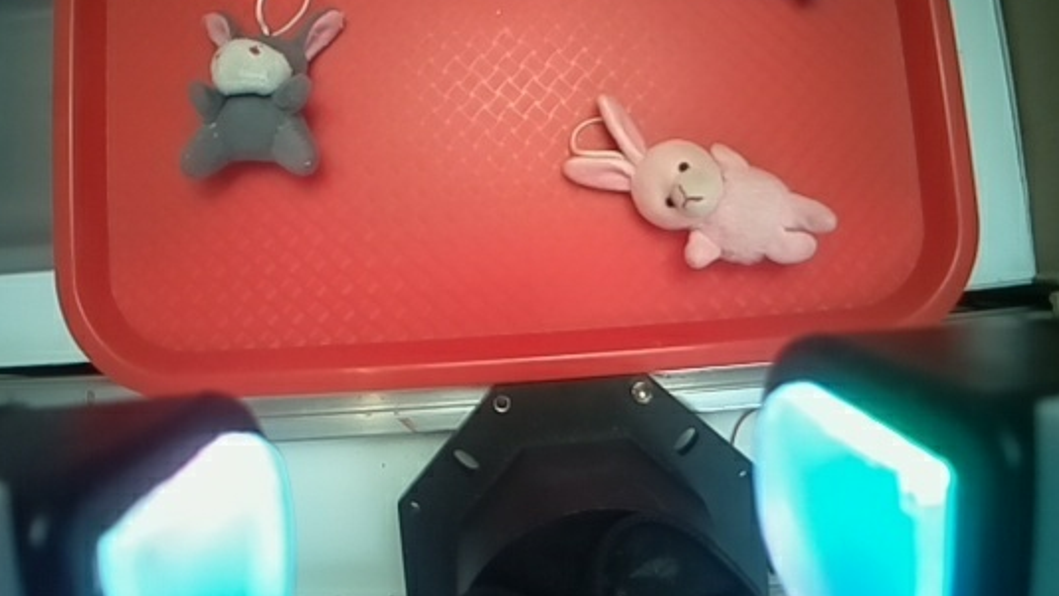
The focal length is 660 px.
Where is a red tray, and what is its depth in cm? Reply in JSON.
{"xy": [519, 331], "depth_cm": 29.7}
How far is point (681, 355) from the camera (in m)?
0.281
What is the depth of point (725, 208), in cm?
28.1
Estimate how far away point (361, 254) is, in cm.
30.0
